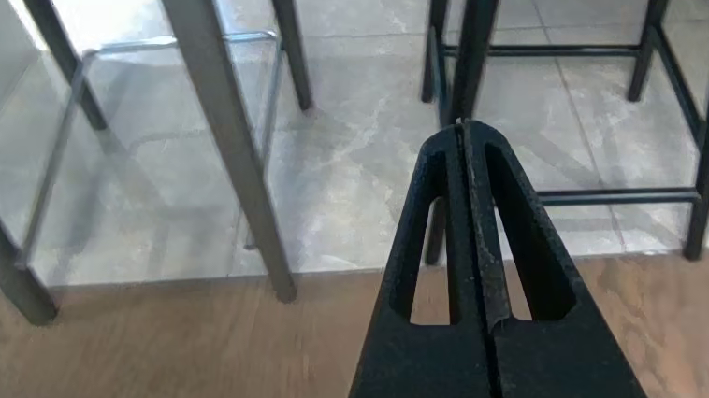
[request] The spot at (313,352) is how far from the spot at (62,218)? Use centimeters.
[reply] 50.4 cm.
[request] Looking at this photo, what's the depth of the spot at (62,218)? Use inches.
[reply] 41.3 in.
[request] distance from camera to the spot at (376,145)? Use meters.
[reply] 1.096 m.
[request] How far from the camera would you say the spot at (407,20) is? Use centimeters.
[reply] 134.6 cm.
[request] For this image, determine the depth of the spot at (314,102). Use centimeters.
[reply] 118.7 cm.
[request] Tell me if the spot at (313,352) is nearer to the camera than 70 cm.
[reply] No.
